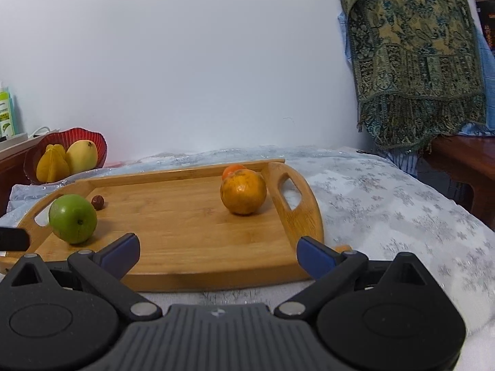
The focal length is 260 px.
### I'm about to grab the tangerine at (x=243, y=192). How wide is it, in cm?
5.2 centimetres

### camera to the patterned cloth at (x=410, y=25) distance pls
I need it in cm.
48.3 centimetres

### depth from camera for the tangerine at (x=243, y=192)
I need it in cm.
26.9 centimetres

